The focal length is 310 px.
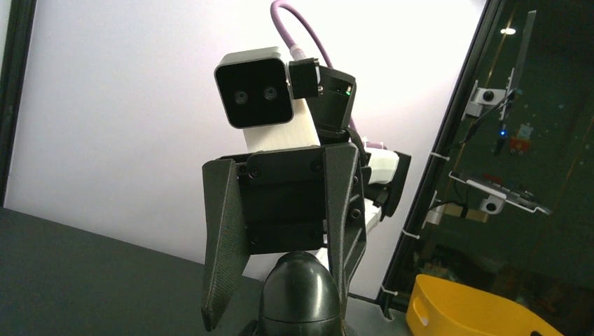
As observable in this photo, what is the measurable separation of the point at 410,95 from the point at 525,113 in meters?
2.206

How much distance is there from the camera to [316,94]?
0.191 meters

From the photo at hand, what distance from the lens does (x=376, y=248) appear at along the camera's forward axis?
0.781 m

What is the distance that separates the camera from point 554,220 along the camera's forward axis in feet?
8.009

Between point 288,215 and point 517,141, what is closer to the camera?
point 288,215

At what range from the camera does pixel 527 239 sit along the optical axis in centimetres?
247.6

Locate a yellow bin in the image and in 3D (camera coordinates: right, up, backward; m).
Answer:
(477, 311), at (0.442, -0.352, -0.750)

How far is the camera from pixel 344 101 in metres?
0.260

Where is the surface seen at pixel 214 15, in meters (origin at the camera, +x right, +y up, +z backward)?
(-0.191, 0.350, -0.682)

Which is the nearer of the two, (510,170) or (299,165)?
(299,165)

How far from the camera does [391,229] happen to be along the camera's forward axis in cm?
77.2

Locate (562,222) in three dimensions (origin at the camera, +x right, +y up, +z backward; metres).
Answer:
(2.132, -0.425, -2.440)

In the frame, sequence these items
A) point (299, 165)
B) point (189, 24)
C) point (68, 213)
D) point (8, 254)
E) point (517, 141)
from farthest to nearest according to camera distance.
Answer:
point (517, 141) → point (68, 213) → point (189, 24) → point (8, 254) → point (299, 165)

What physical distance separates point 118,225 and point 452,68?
88.1 cm

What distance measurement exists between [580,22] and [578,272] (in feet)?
6.446

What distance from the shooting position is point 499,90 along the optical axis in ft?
2.143

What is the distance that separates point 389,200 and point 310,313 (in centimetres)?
49.4

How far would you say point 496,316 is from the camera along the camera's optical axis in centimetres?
74.9
